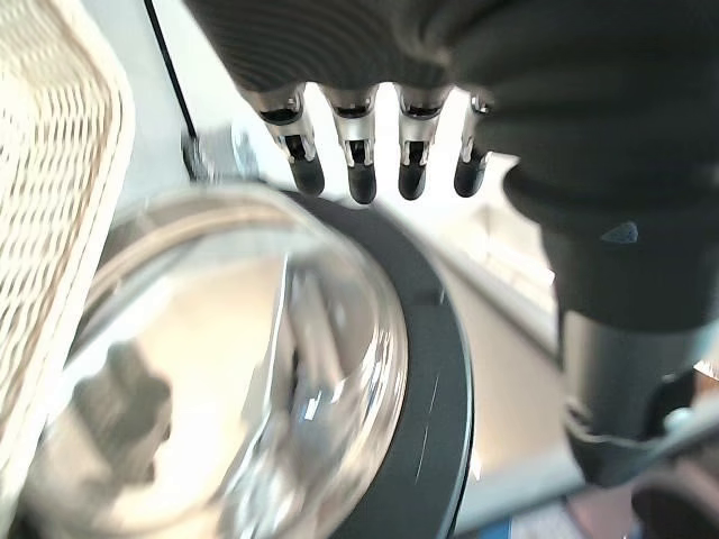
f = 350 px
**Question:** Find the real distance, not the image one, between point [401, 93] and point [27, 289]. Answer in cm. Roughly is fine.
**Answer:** About 24 centimetres apart.

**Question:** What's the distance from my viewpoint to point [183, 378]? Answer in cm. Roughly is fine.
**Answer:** I'd say 24 centimetres.

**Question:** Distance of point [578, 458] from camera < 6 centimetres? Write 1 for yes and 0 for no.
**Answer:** 0

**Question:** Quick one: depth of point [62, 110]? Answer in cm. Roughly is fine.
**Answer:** The depth is 26 centimetres.

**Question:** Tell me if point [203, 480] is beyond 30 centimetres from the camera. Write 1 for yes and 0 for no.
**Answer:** 0

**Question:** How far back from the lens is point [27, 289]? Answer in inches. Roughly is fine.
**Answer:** Depth: 8 inches.

